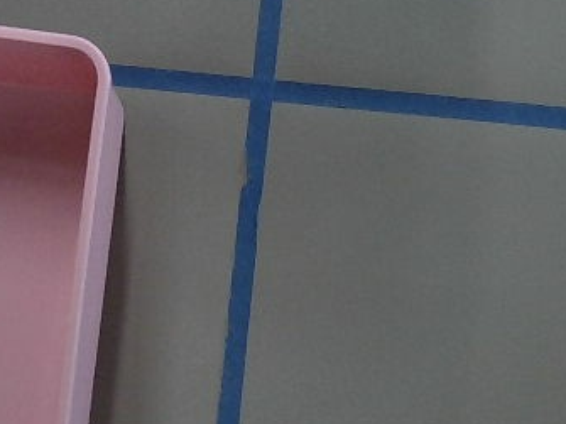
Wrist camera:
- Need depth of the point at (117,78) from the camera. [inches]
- 14.2in.
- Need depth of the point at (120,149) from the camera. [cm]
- 36.2cm.
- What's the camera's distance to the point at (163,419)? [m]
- 0.371m.
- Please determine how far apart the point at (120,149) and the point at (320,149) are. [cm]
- 9.4cm.
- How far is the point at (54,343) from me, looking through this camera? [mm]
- 363mm.
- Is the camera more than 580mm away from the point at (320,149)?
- No.
